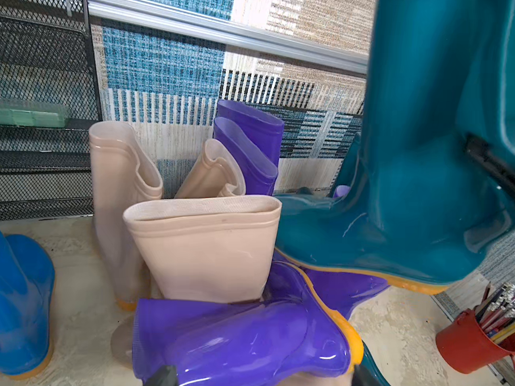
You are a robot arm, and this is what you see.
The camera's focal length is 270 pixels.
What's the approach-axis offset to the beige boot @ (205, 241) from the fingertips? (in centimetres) 20.3cm
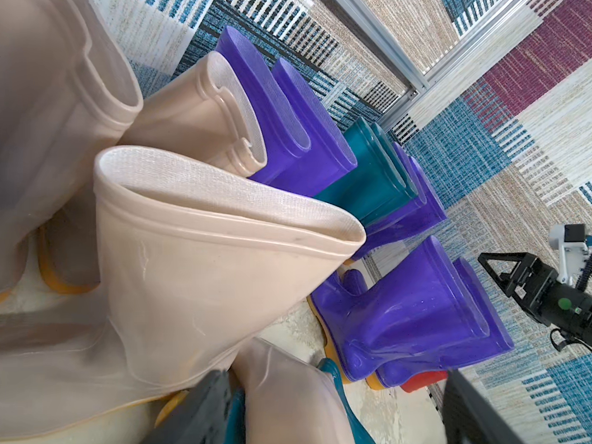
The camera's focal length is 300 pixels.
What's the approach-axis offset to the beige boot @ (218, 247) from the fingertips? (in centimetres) 8.2cm
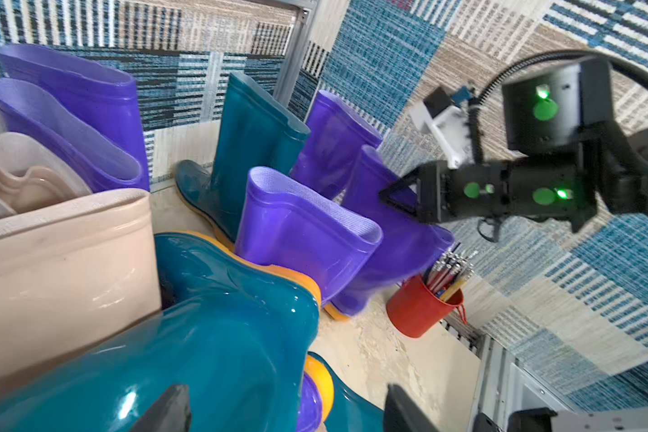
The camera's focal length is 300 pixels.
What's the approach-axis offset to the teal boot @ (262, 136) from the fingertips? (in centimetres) 42.9cm
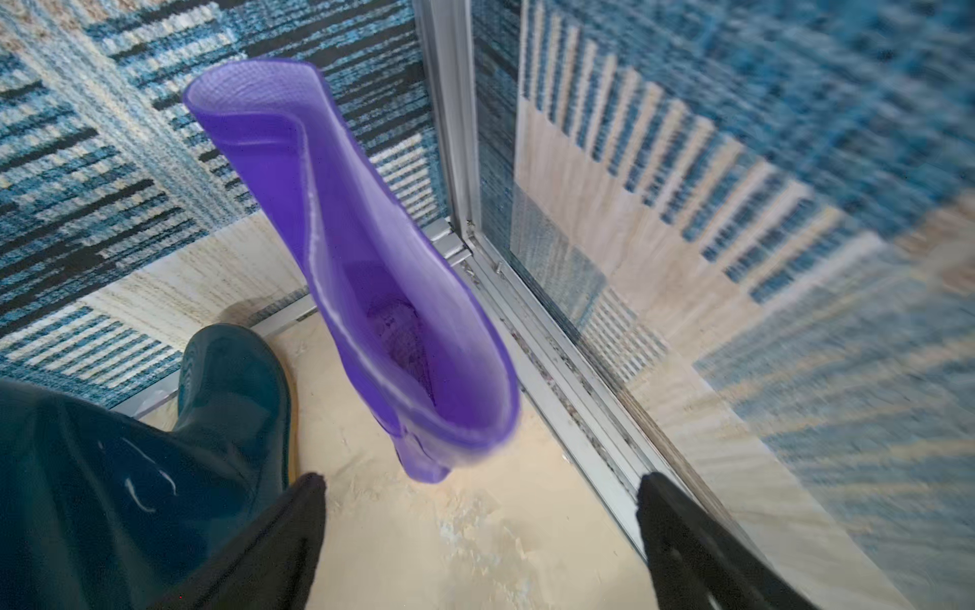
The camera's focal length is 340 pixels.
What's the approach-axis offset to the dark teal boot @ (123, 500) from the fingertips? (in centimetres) 4.9cm
